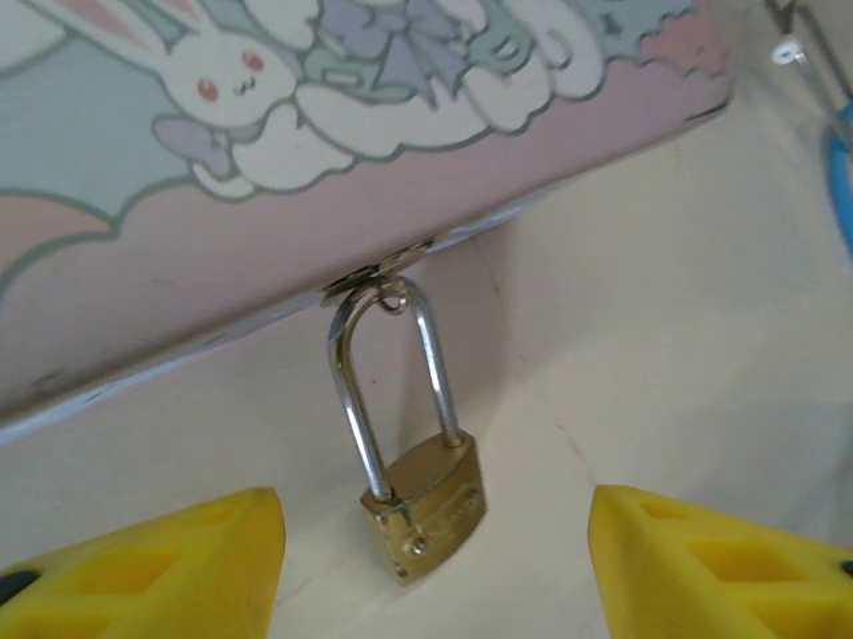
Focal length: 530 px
In the gripper's forward direction, the gap from the tips to the small brass padlock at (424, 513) measures 1.7 cm.
The TCP must translate sideways to align with the small brass padlock, by 0.2 cm to the left.
As shown by the wrist cam, the gripper reaches the pale blue cartoon tin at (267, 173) in aim by moving up.
The sideways correction needed to align the end effector with the pale blue cartoon tin is 1.8 cm to the left.
